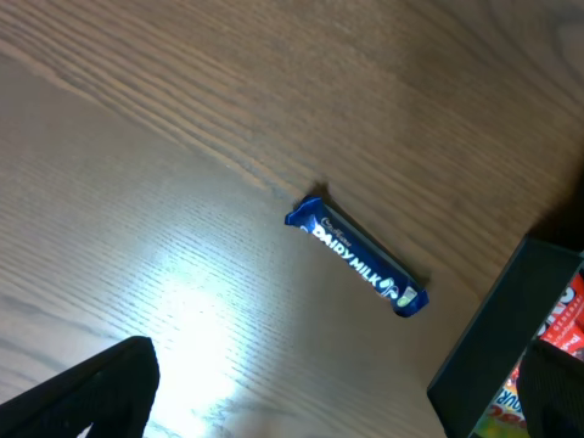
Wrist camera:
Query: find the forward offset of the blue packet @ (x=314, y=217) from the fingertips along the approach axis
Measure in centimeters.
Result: About 22.8 cm.
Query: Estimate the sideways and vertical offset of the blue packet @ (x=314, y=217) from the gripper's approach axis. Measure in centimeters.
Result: The gripper should go 1.7 cm left and 7.2 cm down.
